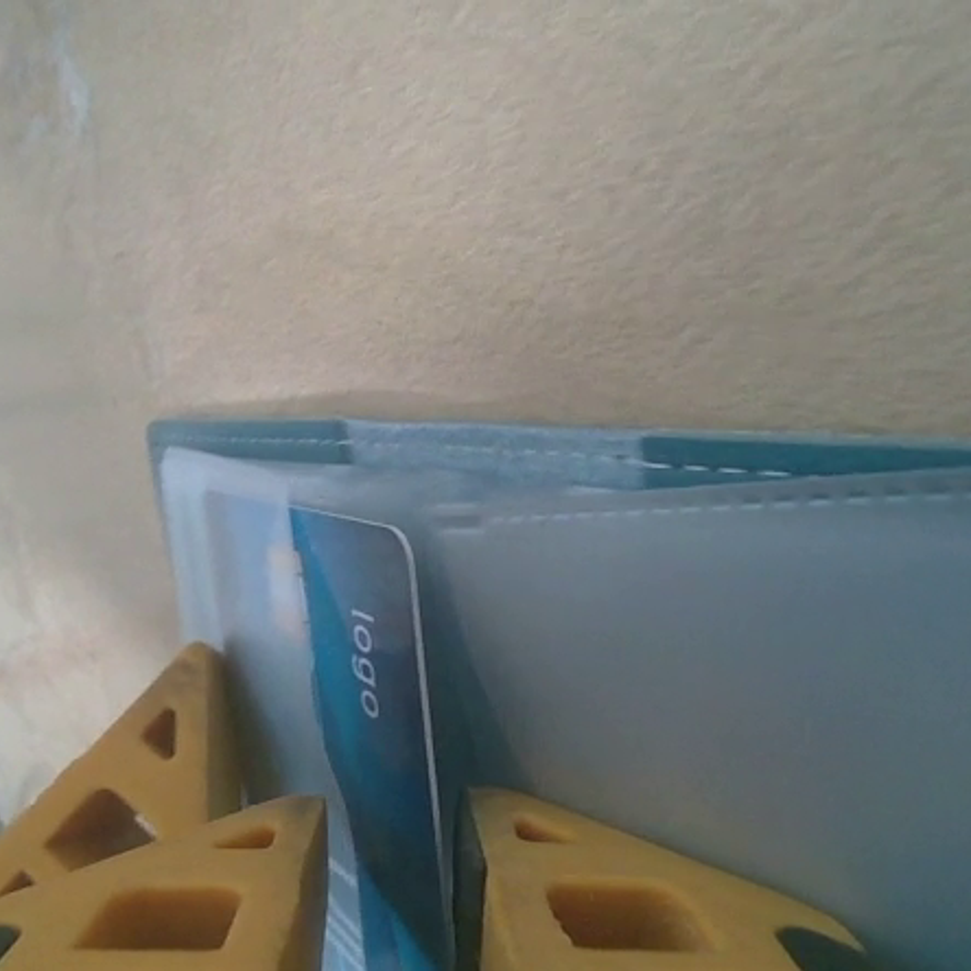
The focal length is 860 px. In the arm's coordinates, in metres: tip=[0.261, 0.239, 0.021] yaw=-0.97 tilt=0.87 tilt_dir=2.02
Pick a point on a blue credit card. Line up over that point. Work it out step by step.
Blue credit card: at (359, 657)
Going straight down, the gripper lands at: (414, 821)
Error right in the image: about -0.011 m
Error up in the image: about 0.016 m
Image right, in the arm's axes = (cos(yaw), sin(yaw)) = (cos(-0.97), sin(-0.97)) = (0.565, -0.825)
Image up, in the arm's axes = (-sin(yaw), cos(yaw)) = (0.825, 0.565)
Move = error right * image right + error up * image up = -0.011 * (0.565, -0.825) + 0.016 * (0.825, 0.565) = (0.007, 0.018) m
Goal = tip + move = (0.261, 0.239) + (0.007, 0.018) = (0.268, 0.257) m
Length of the move = sqrt(0.007^2 + 0.018^2) = 0.019 m
Lined up before moving (within 0.02 m)? 0.019 < 0.02, so yes
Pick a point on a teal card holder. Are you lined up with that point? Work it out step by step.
Teal card holder: at (836, 657)
Going straight down, the gripper lands at: (414, 821)
Error right in the image: about 0.036 m
Error up in the image: about 0.033 m
Image right, in the arm's axes = (cos(yaw), sin(yaw)) = (cos(-0.97), sin(-0.97)) = (0.565, -0.825)
Image up, in the arm's axes = (-sin(yaw), cos(yaw)) = (0.825, 0.565)
Move = error right * image right + error up * image up = 0.036 * (0.565, -0.825) + 0.033 * (0.825, 0.565) = (0.048, -0.011) m
Goal = tip + move = (0.261, 0.239) + (0.048, -0.011) = (0.309, 0.228) m
Length of the move = sqrt(0.048^2 + (-0.011)^2) = 0.049 m
Lined up (within 0.02 m)? 0.049 >= 0.02, so no
